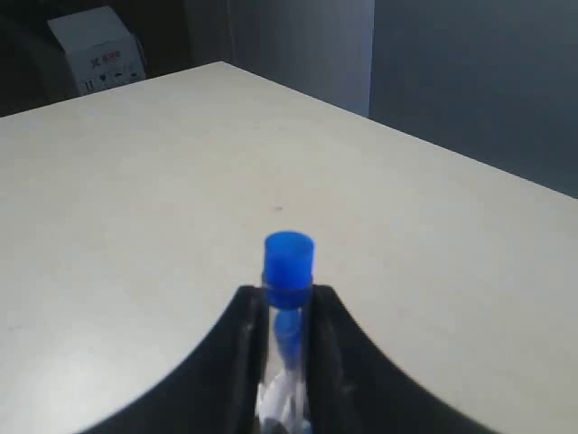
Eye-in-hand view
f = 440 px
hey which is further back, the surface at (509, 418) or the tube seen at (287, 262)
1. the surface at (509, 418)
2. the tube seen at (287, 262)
1
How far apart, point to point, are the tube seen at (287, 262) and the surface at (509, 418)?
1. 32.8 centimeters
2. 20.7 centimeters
2
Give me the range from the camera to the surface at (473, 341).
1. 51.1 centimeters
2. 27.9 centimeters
2
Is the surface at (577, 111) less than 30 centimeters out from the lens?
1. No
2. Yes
1
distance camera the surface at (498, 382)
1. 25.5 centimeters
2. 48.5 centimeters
1
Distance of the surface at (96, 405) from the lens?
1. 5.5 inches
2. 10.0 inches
2
